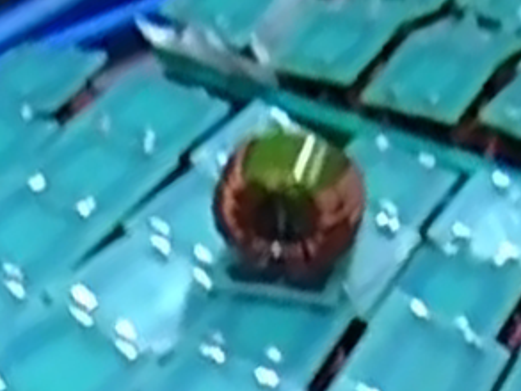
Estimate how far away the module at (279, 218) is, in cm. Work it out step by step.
Edge pixels: (290, 127), (291, 288)
Real span: about 5.6 cm
Apparent span = sqrt((291 - 290)^2 + (288 - 127)^2) = 161 px
Focal length: about 1370 px
Depth = focal length * real span / apparent span = 1370 * 5.6 / 161 = 47.7 cm
